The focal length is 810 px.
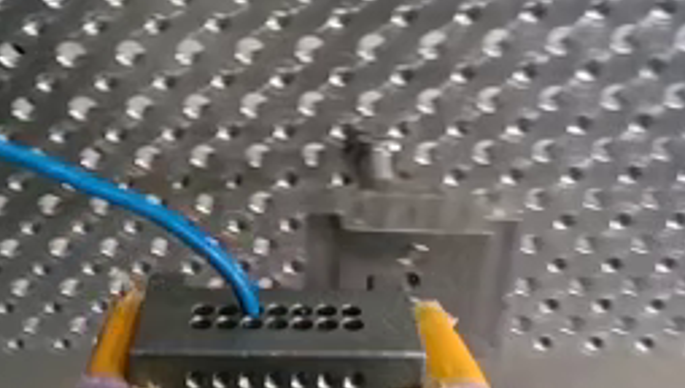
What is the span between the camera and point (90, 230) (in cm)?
30.5

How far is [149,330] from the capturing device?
11.7 centimetres

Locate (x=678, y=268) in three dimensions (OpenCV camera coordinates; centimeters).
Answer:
(12.6, 2.8, 31.9)

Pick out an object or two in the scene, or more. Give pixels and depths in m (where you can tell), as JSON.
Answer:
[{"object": "holder", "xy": [408, 246]}, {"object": "connector", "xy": [279, 330], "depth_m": 0.118}]

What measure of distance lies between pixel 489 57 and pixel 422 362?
0.571ft

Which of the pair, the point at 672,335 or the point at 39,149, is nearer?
the point at 39,149

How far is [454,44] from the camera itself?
268 mm

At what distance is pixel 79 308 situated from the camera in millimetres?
326

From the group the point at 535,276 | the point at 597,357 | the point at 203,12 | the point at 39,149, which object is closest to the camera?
the point at 203,12

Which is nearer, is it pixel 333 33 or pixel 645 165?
pixel 333 33

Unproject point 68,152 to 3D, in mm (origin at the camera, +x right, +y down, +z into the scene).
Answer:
(-99, -15, 286)

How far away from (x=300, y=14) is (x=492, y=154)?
8.5cm

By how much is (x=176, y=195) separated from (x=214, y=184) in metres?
0.01

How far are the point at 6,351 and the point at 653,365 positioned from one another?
0.889ft

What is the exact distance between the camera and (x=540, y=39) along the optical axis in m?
0.27

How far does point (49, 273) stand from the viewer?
315mm

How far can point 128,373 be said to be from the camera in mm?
114

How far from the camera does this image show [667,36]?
0.27 meters
